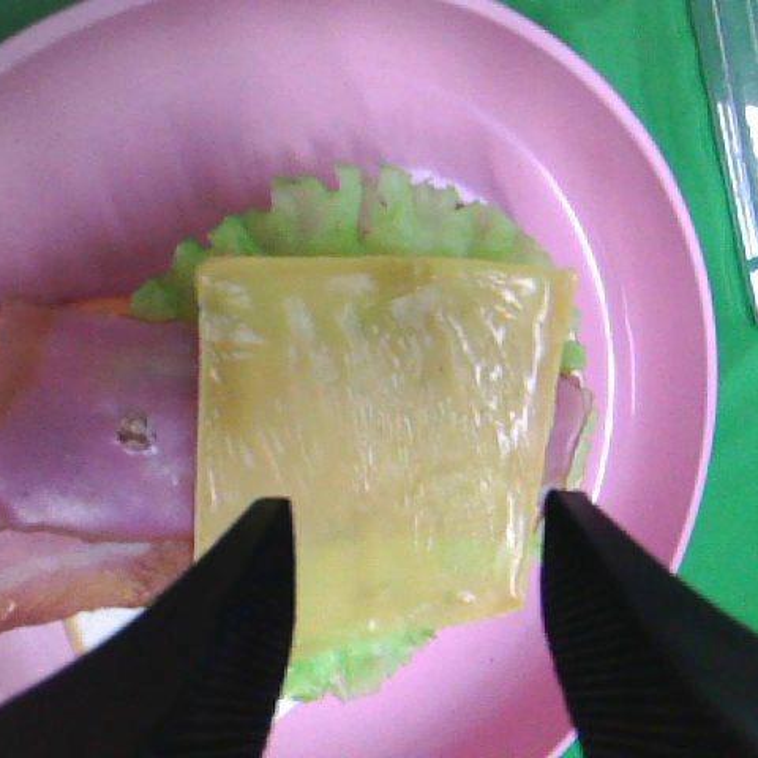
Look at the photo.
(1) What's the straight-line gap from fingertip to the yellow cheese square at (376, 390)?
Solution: 47 millimeters
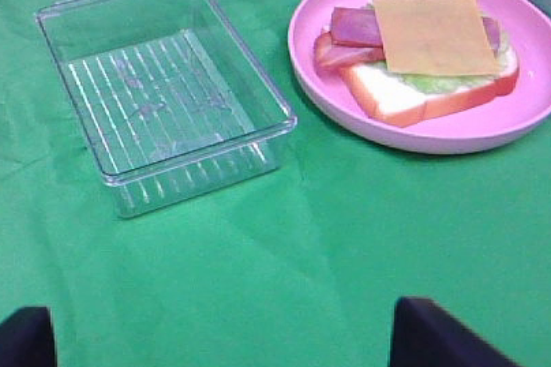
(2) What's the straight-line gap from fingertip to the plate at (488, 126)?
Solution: 429 millimeters
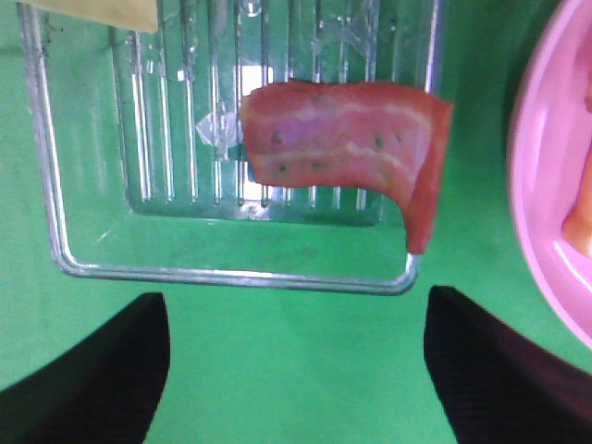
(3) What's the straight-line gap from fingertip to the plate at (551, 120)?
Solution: 135 millimeters
